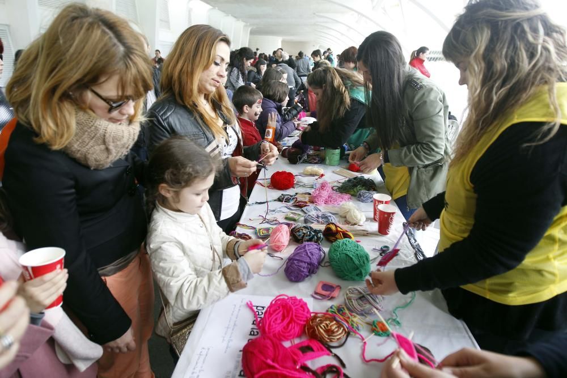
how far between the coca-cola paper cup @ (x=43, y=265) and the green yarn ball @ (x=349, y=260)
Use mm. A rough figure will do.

About 763 mm

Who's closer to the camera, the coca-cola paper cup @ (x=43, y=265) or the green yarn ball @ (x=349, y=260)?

The coca-cola paper cup

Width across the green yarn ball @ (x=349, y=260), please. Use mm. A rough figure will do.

About 110 mm

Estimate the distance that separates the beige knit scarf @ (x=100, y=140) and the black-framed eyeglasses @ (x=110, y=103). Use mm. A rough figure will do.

About 90 mm

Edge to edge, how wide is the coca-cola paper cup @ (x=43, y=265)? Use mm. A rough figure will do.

About 89 mm

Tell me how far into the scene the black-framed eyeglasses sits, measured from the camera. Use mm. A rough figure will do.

About 879 mm

